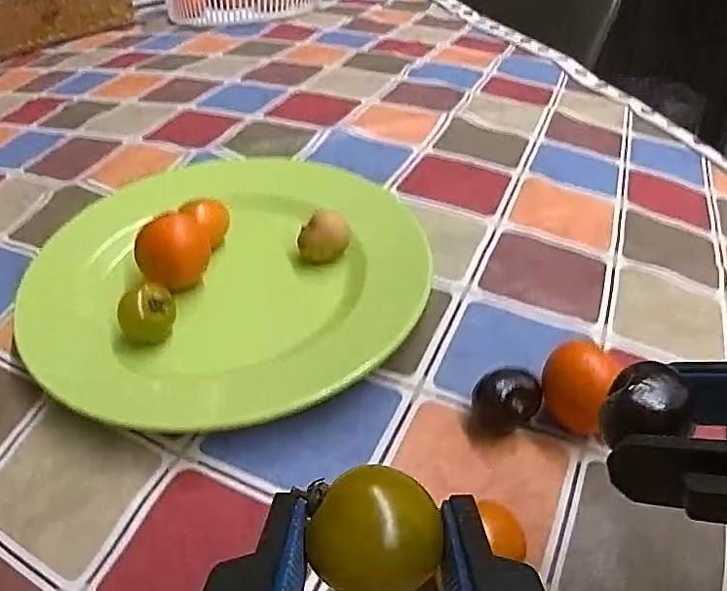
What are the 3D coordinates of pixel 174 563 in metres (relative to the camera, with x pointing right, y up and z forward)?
(-0.070, -0.096, 0.196)

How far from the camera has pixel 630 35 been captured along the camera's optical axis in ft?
6.52

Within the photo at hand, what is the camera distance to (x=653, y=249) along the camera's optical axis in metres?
0.36

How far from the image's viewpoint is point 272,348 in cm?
27.7

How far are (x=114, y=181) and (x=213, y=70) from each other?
0.25 meters

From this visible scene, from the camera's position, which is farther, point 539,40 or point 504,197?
point 539,40

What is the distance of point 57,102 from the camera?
22.36 inches

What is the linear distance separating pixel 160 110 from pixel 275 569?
51.2 cm

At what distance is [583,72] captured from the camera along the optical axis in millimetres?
635

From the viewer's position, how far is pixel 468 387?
0.26 meters

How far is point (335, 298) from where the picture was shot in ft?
0.99

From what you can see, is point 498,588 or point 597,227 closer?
point 498,588

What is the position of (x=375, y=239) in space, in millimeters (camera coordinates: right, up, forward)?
(7, 31, 328)

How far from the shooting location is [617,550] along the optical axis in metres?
0.20

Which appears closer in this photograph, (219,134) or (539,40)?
(219,134)

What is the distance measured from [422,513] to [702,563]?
0.523 ft

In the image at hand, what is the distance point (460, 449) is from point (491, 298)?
0.332 ft

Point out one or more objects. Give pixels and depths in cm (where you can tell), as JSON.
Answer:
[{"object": "partly hidden orange fruit", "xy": [502, 528]}, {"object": "green tomato", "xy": [374, 530], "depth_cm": 10.6}]
